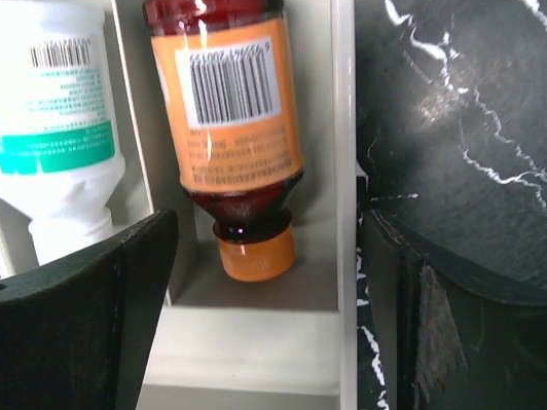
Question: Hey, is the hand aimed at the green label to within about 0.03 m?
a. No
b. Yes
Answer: a. No

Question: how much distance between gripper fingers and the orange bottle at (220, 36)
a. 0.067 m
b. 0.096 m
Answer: a. 0.067 m

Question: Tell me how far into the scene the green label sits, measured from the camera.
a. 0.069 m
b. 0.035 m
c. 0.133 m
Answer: c. 0.133 m

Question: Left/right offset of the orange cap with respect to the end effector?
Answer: left by 0.006 m

